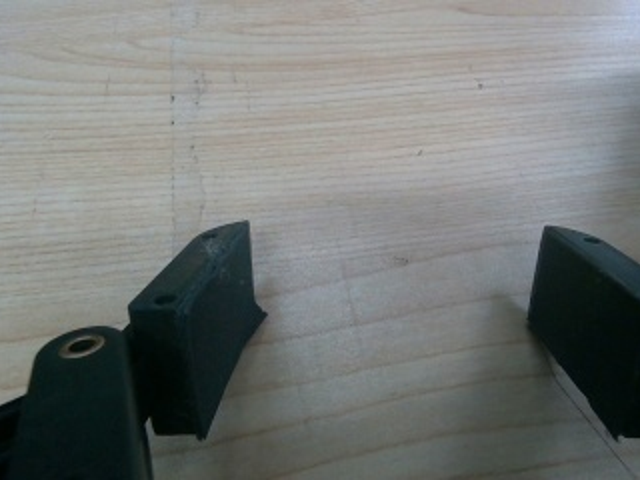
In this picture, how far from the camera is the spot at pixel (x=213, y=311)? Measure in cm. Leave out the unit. 7
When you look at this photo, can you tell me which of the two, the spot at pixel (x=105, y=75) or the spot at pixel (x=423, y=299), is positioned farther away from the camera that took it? spot at pixel (x=105, y=75)
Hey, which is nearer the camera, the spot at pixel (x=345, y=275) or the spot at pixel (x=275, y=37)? spot at pixel (x=345, y=275)
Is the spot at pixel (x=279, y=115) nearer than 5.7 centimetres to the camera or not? no
